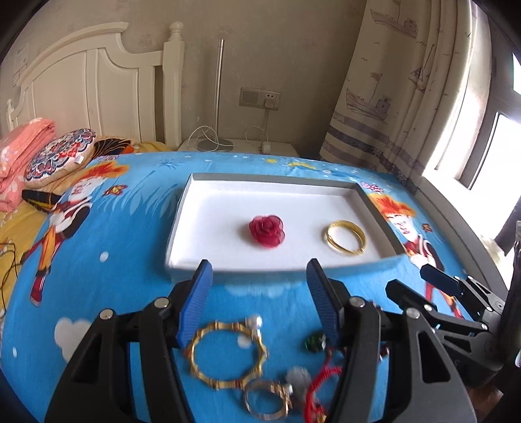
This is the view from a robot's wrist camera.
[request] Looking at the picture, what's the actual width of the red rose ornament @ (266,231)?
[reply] ~4.0 cm
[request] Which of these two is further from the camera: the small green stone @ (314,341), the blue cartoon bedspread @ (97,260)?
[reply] The blue cartoon bedspread
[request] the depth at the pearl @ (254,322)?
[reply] ~16.4 cm
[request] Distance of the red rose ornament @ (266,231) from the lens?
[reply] ~23.6 cm
